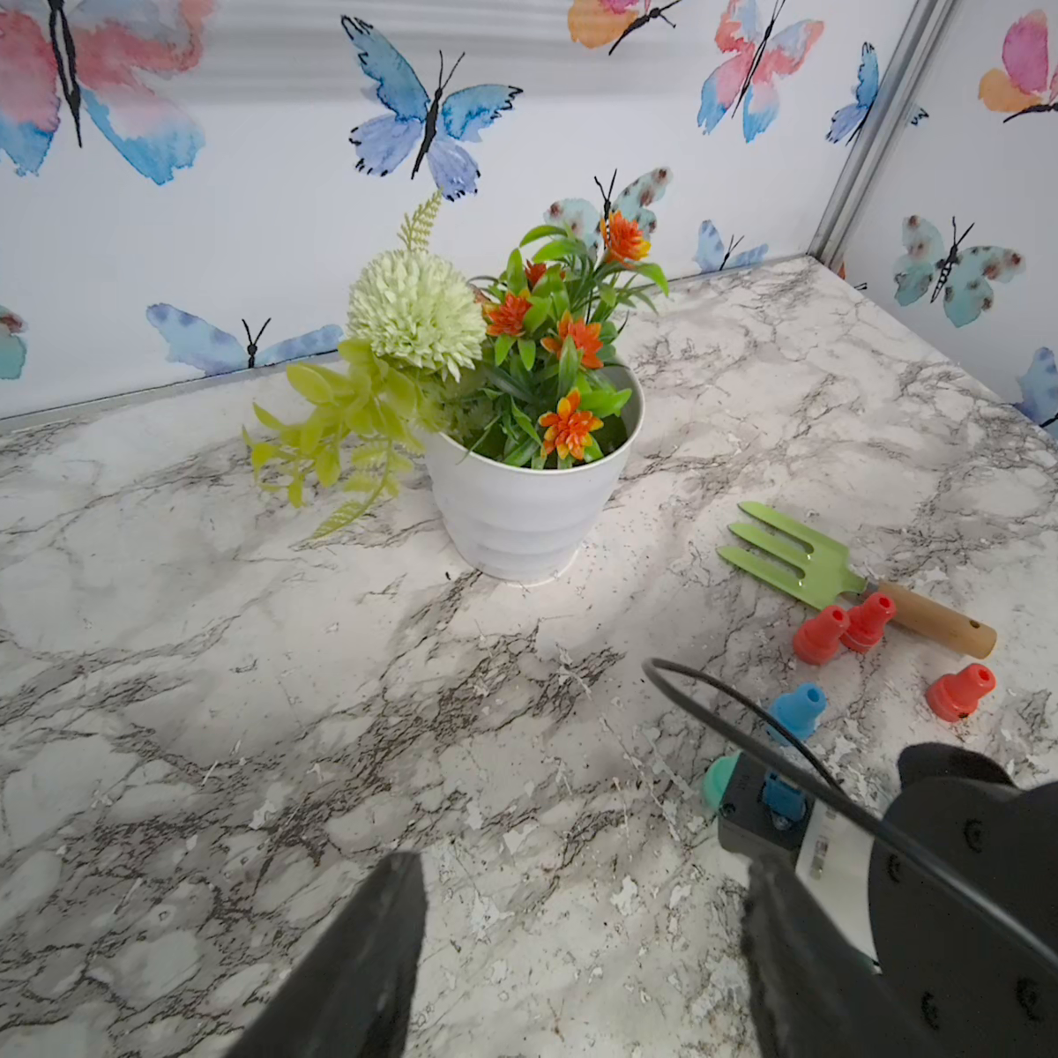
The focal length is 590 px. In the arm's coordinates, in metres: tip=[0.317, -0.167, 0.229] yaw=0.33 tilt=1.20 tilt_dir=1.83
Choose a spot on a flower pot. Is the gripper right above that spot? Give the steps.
Flower pot: at (517, 512)
Going straight down, the gripper lands at: (490, 1015)
Error right in the picture: about -0.009 m (measured parallel to the ground, though from here the point appears right of the landing spot)
Error up in the picture: about 0.196 m
Picture right, in the arm's axes = (cos(yaw), sin(yaw)) = (cos(0.33), sin(0.33)) = (0.946, 0.324)
Picture up, in the arm's axes = (-sin(yaw), cos(yaw)) = (-0.324, 0.946)
Move = error right * picture right + error up * picture up = -0.009 * (0.946, 0.324) + 0.196 * (-0.324, 0.946) = (-0.072, 0.182) m
New position = tip + move = (0.317, -0.167) + (-0.072, 0.182) = (0.245, 0.015) m
Distance to move = sqrt((-0.072)^2 + 0.182^2) = 0.196 m
Lined up (within 0.02 m)? 0.196 >= 0.02, so no
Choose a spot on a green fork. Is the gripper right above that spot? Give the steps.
Green fork: at (817, 575)
Going straight down, the gripper lands at: (490, 1015)
Error right in the picture: about 0.215 m
Error up in the picture: about 0.243 m
Picture right, in the arm's axes = (cos(yaw), sin(yaw)) = (cos(0.33), sin(0.33)) = (0.946, 0.324)
Picture up, in the arm's axes = (-sin(yaw), cos(yaw)) = (-0.324, 0.946)
Move = error right * picture right + error up * picture up = 0.215 * (0.946, 0.324) + 0.243 * (-0.324, 0.946) = (0.125, 0.300) m
New position = tip + move = (0.317, -0.167) + (0.125, 0.300) = (0.442, 0.133) m
Distance to move = sqrt(0.125^2 + 0.300^2) = 0.325 m
Lined up (within 0.02 m)? 0.325 >= 0.02, so no
